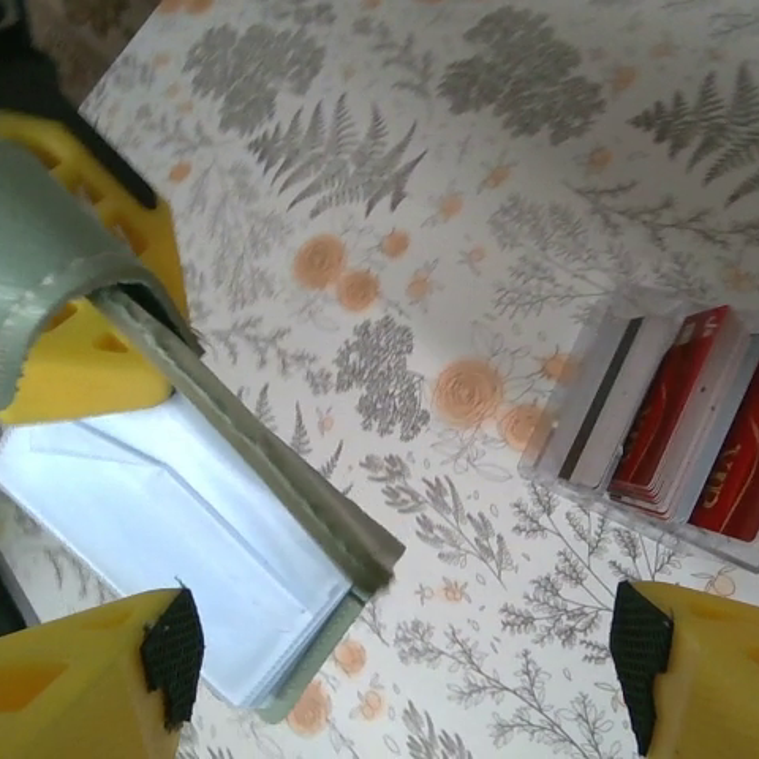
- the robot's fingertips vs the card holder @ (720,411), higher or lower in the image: Lower
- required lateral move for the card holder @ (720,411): Right
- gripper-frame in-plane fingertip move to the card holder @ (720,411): 13.0 centimeters to the right and 4.5 centimeters down
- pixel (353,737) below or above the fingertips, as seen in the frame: Below
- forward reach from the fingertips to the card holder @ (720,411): 14.9 centimeters
